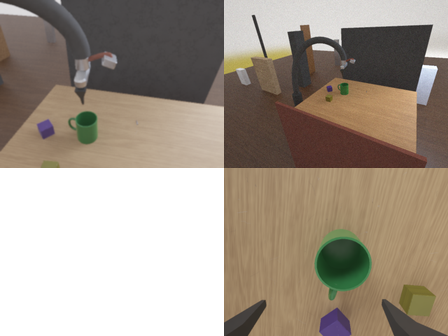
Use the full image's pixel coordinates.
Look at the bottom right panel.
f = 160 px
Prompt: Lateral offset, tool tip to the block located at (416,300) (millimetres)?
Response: 161 millimetres to the right

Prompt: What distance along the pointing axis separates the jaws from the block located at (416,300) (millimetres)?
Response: 140 millimetres

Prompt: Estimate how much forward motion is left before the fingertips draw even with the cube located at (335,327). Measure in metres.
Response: 0.137 metres

